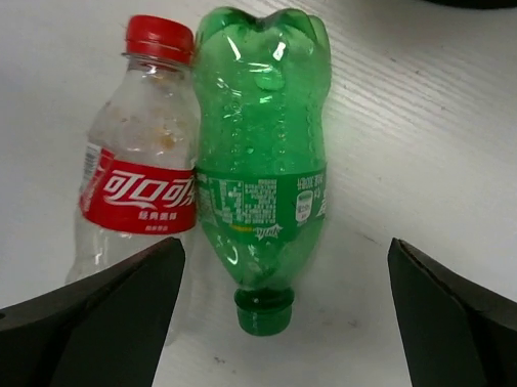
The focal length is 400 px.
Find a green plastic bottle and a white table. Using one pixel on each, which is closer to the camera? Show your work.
Green plastic bottle: pixel (260, 158), depth ≈ 16.7 cm
White table: pixel (465, 138), depth ≈ 21.5 cm
Depths: 16.7 < 21.5
Closer: green plastic bottle
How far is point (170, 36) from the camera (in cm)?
17.8
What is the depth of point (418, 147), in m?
0.218
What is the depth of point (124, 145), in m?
0.172
